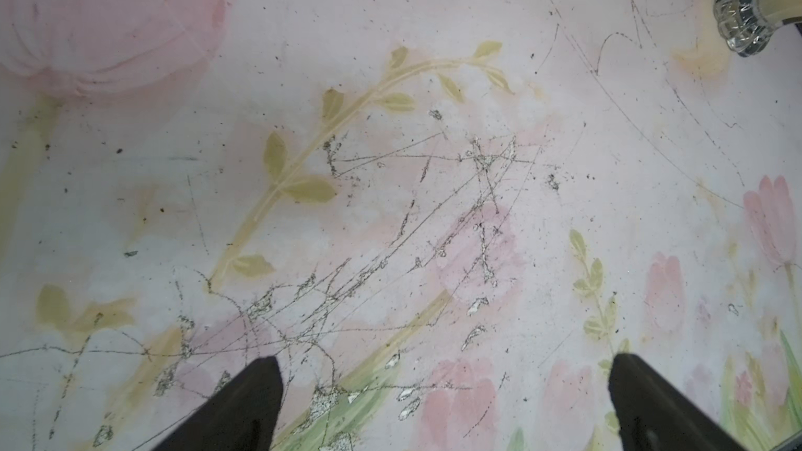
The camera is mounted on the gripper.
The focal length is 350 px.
The gap from the gripper tips to the pink rose stem located at (x=28, y=142) is around 21.8 centimeters.
